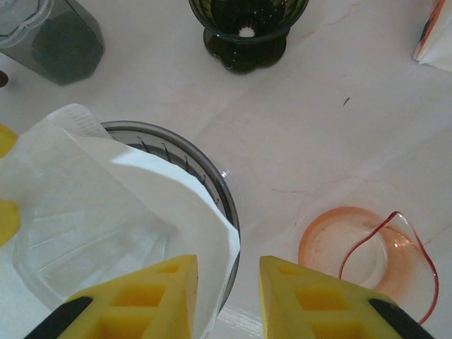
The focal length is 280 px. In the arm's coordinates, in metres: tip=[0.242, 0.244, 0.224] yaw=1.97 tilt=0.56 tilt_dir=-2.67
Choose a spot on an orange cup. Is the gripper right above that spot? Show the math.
Orange cup: pixel (353, 247)
Where the gripper would land: (235, 217)
Error right in the picture ~ 0.124 m
Error up in the picture ~ -0.030 m
Picture right, in the arm's axes = (cos(yaw), sin(yaw)) = (cos(1.97), sin(1.97)) = (-0.389, 0.921)
Picture up, in the arm's axes = (-sin(yaw), cos(yaw)) = (-0.921, -0.389)
Move = error right * picture right + error up * picture up = 0.124 * (-0.389, 0.921) + (-0.030) * (-0.921, -0.389) = (-0.021, 0.126) m
Goal = tip + move = (0.242, 0.244) + (-0.021, 0.126) = (0.221, 0.370) m
Length of the move = sqrt((-0.021)**2 + 0.126**2) = 0.128 m
Lined up (within 0.02 m)? 0.128 >= 0.02, so no
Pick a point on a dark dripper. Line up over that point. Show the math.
Dark dripper: pixel (247, 29)
Where the gripper would land: (235, 217)
Error right in the picture ~ 0.013 m
Error up in the picture ~ 0.211 m
Picture right, in the arm's axes = (cos(yaw), sin(yaw)) = (cos(1.97), sin(1.97)) = (-0.389, 0.921)
Picture up, in the arm's axes = (-sin(yaw), cos(yaw)) = (-0.921, -0.389)
Move = error right * picture right + error up * picture up = 0.013 * (-0.389, 0.921) + 0.211 * (-0.921, -0.389) = (-0.199, -0.070) m
Goal = tip + move = (0.242, 0.244) + (-0.199, -0.070) = (0.043, 0.174) m
Length of the move = sqrt((-0.199)**2 + (-0.070)**2) = 0.211 m
Lined up before the move (within 0.02 m)? 0.211 >= 0.02, so no
